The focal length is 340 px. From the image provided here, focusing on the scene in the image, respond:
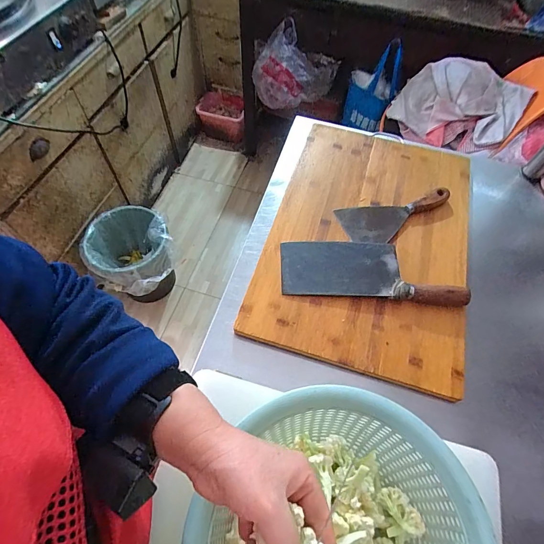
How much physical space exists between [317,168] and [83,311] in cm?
51.3

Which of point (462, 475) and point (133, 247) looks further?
point (133, 247)

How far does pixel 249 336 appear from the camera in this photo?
506 millimetres

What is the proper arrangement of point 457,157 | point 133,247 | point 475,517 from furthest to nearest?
1. point 133,247
2. point 457,157
3. point 475,517

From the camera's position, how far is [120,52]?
112.1 cm

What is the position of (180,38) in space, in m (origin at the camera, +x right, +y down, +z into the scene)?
(-0.370, -0.943, 1.379)

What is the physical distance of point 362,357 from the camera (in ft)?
1.616

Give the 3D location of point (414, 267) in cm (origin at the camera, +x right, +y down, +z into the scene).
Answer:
(23.6, -0.8, 56.6)

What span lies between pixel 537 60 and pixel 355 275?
906 millimetres

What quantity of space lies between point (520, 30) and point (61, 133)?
134.6cm

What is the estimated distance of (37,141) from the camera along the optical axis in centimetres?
92.2

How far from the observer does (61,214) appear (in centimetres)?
109.4

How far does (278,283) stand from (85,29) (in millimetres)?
1087

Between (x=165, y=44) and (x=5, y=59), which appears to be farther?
(x=165, y=44)

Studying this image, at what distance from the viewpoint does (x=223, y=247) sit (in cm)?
150.4

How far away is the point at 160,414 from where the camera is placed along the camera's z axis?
264 millimetres

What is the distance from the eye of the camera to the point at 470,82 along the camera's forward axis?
972 mm

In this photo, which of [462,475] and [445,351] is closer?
[462,475]

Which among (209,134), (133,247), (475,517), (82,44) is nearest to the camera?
(475,517)

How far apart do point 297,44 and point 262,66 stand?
15.3cm

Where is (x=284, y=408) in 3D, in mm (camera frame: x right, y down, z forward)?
(14, 147, 367)

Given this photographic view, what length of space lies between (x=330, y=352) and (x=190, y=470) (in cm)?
28.0

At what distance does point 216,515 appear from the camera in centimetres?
33.0
